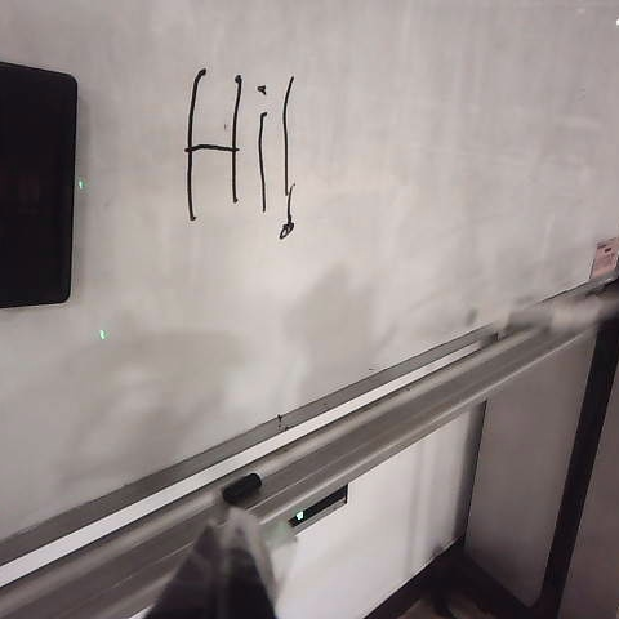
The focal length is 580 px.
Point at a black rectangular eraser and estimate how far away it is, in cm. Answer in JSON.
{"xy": [18, 185], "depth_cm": 30.5}
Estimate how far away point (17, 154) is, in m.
0.300
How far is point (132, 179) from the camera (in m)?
0.371
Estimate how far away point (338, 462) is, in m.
0.547
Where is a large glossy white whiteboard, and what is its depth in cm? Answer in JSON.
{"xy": [395, 169], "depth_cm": 54.5}
